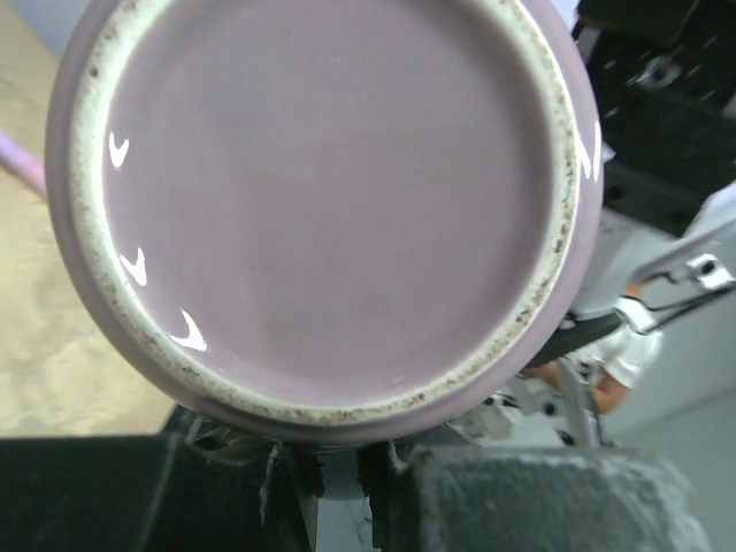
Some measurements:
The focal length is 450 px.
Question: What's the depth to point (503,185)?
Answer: Close to 2.9 inches.

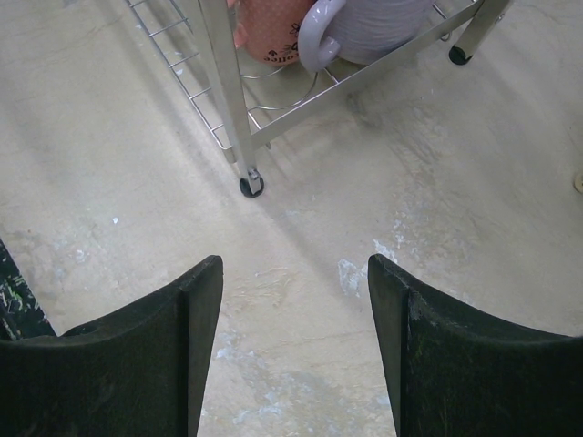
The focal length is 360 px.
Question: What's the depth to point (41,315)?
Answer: Close to 13.2 inches.

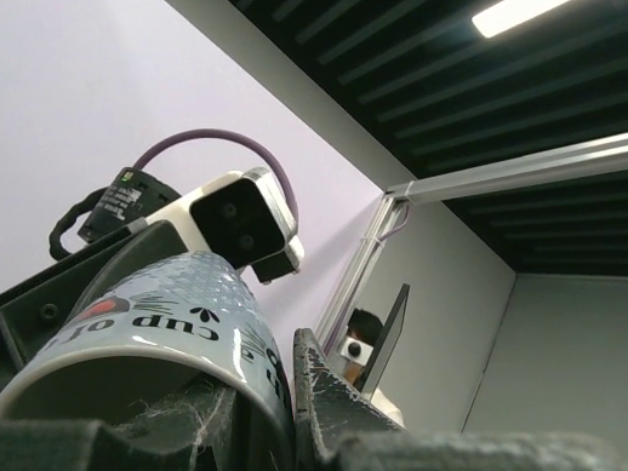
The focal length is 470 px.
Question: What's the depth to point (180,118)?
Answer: Close to 27.8 inches.

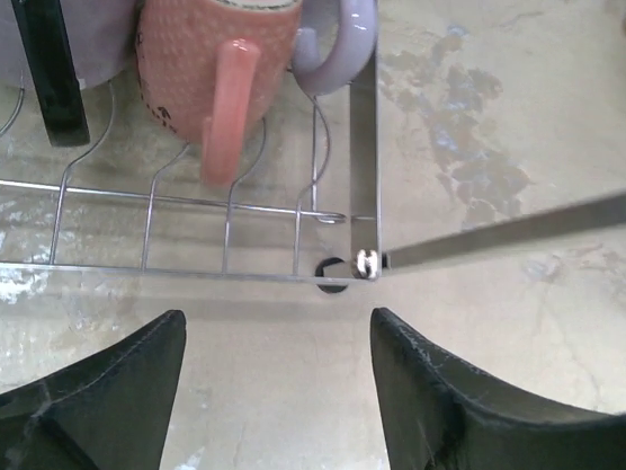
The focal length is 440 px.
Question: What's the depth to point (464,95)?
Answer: Close to 14.4 inches.

